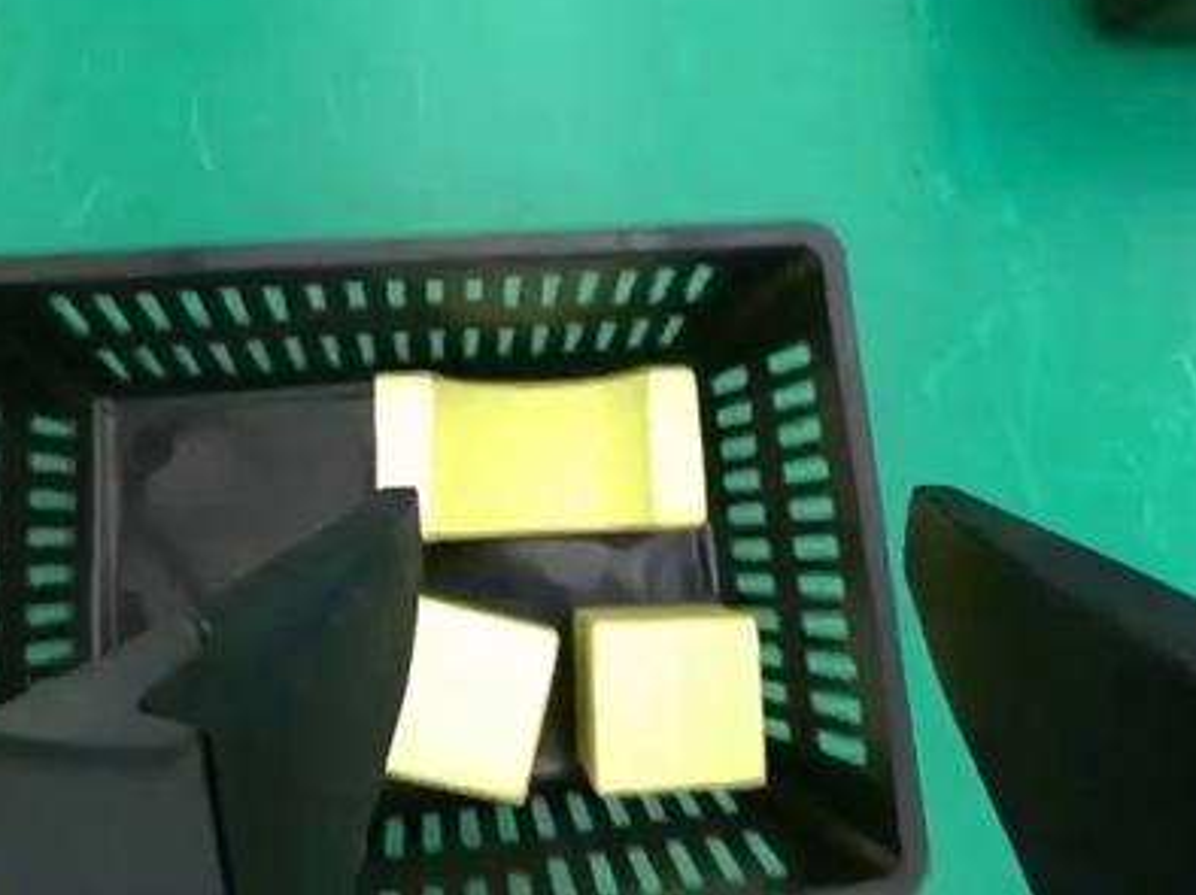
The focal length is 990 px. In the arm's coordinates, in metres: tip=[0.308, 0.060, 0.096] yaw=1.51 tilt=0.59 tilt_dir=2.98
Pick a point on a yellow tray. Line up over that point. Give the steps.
Yellow tray: at (547, 459)
Where the gripper would land: (595, 552)
Gap right in the picture ≈ -0.011 m
Gap up in the picture ≈ 0.015 m
Picture right, in the arm's axes = (cos(yaw), sin(yaw)) = (cos(1.51), sin(1.51)) = (0.061, 0.998)
Picture up, in the arm's axes = (-sin(yaw), cos(yaw)) = (-0.998, 0.061)
Move = gap right × picture right + gap up × picture up = -0.011 × (0.061, 0.998) + 0.015 × (-0.998, 0.061) = (-0.016, -0.010) m
Goal = tip + move = (0.308, 0.060) + (-0.016, -0.010) = (0.292, 0.050) m
Length of the move = √((-0.016)² + (-0.010)²) = 0.019 m
Lined up before moving (within 0.02 m)? 0.019 < 0.02, so yes
